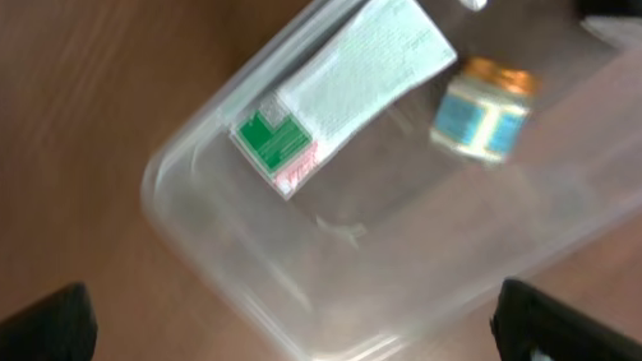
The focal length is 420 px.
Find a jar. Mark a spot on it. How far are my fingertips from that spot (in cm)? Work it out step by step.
Where the fingertips would meet: pixel (295, 303), depth ≈ 9.5 cm
Jar: pixel (485, 106), depth ≈ 19.8 cm
Forward = object depth − fingertip depth = 19.8 − 9.5 = 10.3 cm
Right of the fingertips ≈ 9.0 cm
Down from the fingertips ≈ -5.8 cm
Straight-line distance = √(forward² + right² + down²) = √(10.3² + 9.0² + (-5.8)²) = 14.9 cm
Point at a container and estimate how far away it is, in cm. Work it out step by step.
Location: (352, 264)
Edge pixels: (190, 261), (584, 31)
Size in the image = √((584 − 190)² + (261 − 31)²) = 456 px
Physical size ≈ 28.5 cm
Depth = focal length × physical size ÷ size in the image = 420 × 28.5 ÷ 456 = 26.2 cm
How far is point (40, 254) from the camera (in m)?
0.33
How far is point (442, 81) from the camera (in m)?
0.24
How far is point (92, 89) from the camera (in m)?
0.28
